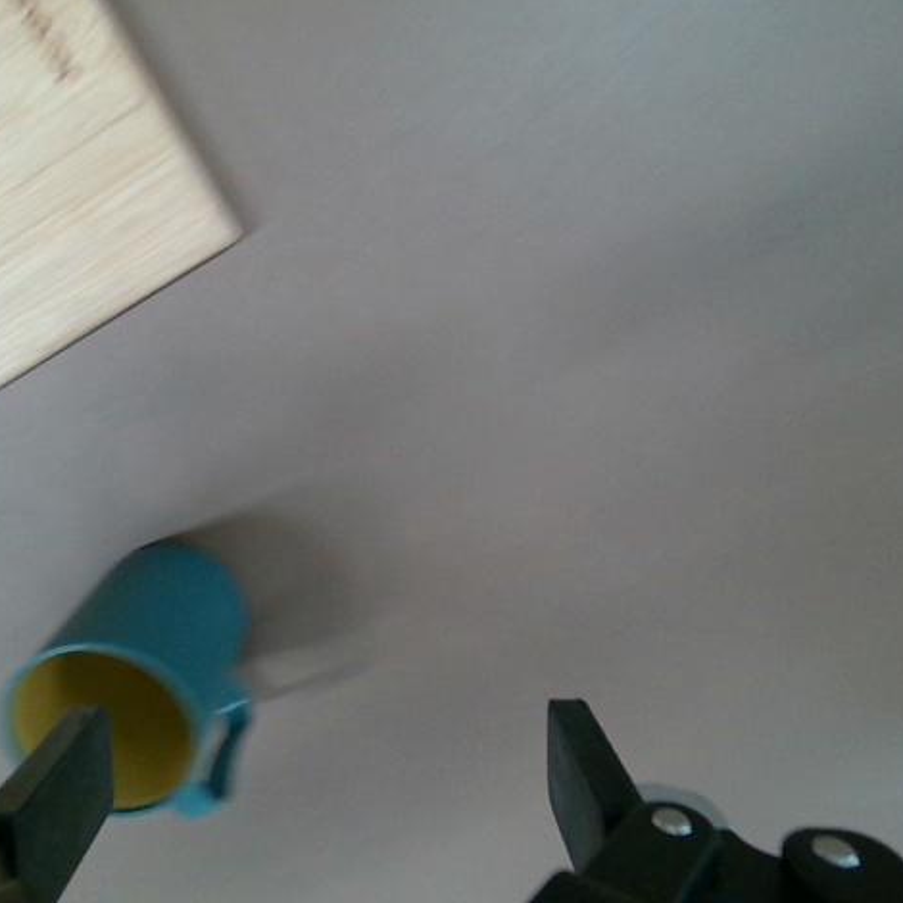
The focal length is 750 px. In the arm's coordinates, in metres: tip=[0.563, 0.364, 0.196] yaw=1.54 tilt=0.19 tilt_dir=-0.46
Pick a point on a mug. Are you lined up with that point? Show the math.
Mug: at (150, 644)
Spot straight below the gripper: (385, 453)
Gap right in the image ~ -0.085 m
Gap up in the image ~ -0.051 m
Image right, in the arm's axes = (cos(yaw), sin(yaw)) = (cos(1.54), sin(1.54)) = (0.031, 1.000)
Image up, in the arm's axes = (-sin(yaw), cos(yaw)) = (-1.000, 0.031)
Move = gap right * image right + gap up * image up = -0.085 * (0.031, 1.000) + (-0.051) * (-1.000, 0.031) = (0.048, -0.087) m
Target = tip + move = (0.563, 0.364) + (0.048, -0.087) = (0.611, 0.277) m
Distance to move = sqrt(0.048**2 + (-0.087)**2) = 0.099 m
Lined up (within 0.02 m)? 0.099 >= 0.02, so no
